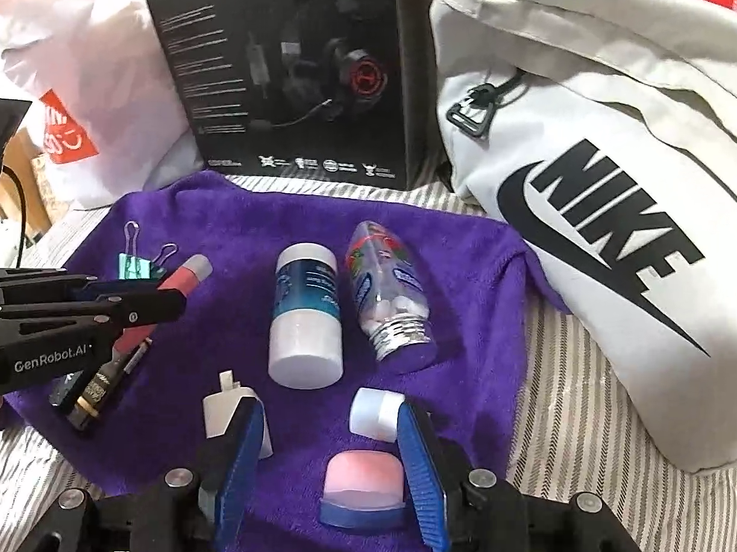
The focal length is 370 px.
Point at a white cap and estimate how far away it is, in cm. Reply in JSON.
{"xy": [374, 413], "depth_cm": 15.5}
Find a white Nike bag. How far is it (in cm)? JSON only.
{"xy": [624, 192], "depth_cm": 11.9}
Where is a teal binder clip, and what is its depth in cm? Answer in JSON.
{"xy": [136, 264], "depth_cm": 24.7}
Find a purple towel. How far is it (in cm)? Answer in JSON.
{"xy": [461, 259], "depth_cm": 20.3}
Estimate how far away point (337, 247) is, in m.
0.239
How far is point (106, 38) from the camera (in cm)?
20.7
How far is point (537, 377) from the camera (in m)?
0.177
